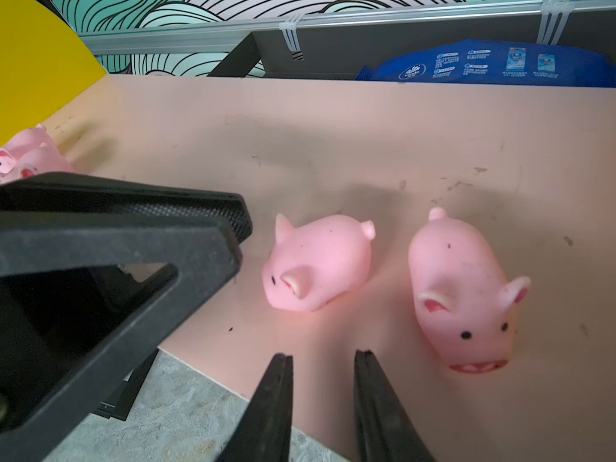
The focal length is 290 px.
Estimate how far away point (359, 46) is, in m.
0.338
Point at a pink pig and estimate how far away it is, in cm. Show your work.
Position in the image: (465, 297)
Edges: (424, 334), (495, 258)
Size in pixels = sqrt((495 - 424)**2 + (334 - 258)**2) = 104 px
Physical size ~ 3.2 cm
Distance from the camera = focal length * physical size / size in pixels = 290 * 3.2 / 104 = 8.9 cm
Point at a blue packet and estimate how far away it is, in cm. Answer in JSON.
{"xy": [471, 61], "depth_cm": 26.2}
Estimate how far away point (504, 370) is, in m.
0.092
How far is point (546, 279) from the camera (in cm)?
10.7
